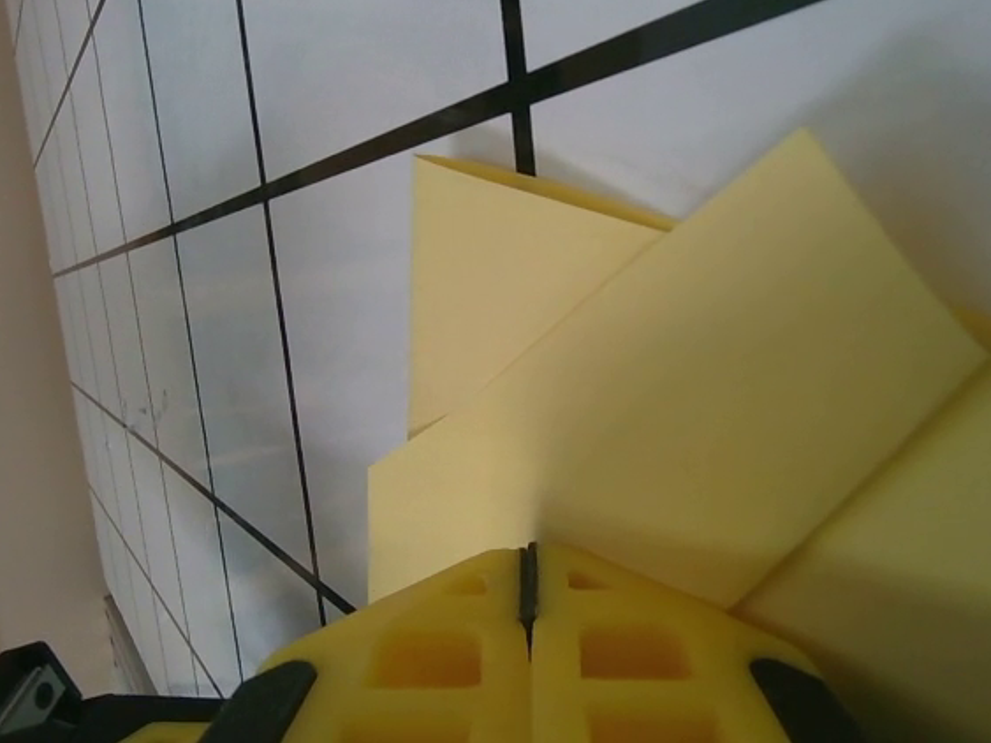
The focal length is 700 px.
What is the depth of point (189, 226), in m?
0.229
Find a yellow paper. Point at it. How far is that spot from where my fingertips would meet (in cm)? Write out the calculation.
Where the fingertips would meet: pixel (530, 588), depth ≈ 9.3 cm
Yellow paper: pixel (724, 389), depth ≈ 7.0 cm
Forward = object depth - fingertip depth = 7.0 - 9.3 = -2.3 cm
Right of the fingertips ≈ 1.9 cm
Down from the fingertips ≈ -2.9 cm
Straight-line distance = √(forward² + right² + down²) = √((-2.3)² + 1.9² + (-2.9)²) = 4.2 cm
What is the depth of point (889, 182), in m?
0.055
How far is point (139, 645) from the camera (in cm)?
52.9
